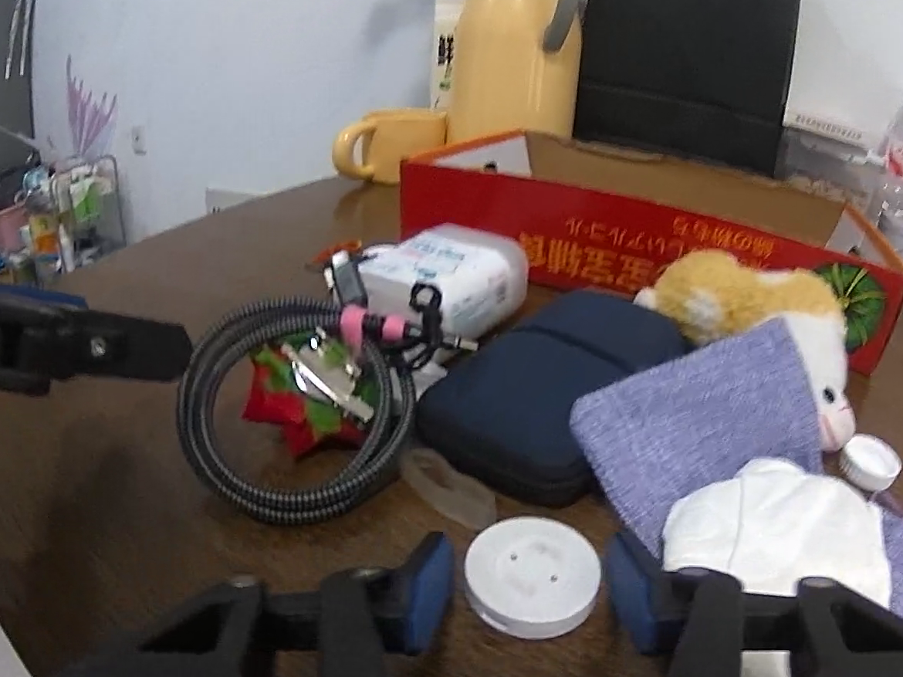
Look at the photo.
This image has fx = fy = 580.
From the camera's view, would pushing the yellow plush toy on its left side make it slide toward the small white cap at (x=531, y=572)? No.
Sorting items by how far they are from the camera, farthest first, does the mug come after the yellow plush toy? No.
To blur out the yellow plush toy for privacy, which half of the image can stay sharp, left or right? Left.
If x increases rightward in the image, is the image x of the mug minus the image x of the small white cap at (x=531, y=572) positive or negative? Negative.
